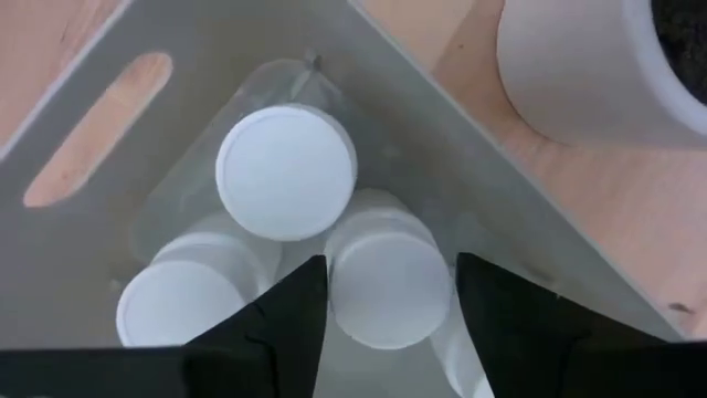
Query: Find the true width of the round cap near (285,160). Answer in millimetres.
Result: 36 mm
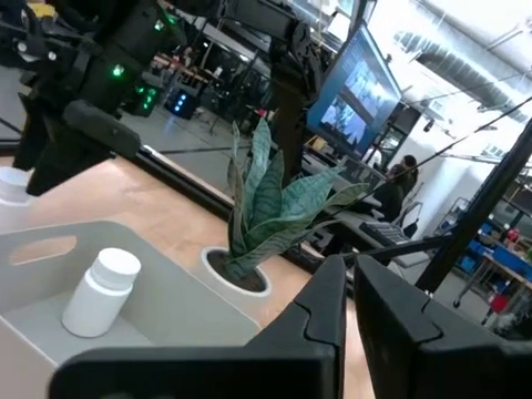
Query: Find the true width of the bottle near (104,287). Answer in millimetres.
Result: 38 mm
